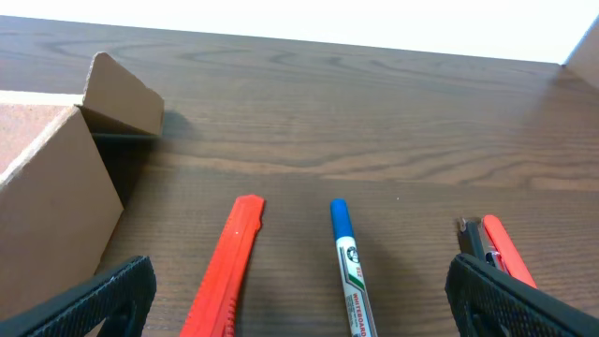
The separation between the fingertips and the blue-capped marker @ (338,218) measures 15.4 cm.
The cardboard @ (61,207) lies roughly 15.3 cm from the fingertips.
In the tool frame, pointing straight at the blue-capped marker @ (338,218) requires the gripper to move down.
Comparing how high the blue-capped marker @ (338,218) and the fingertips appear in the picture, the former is higher.
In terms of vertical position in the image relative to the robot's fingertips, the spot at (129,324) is further down.
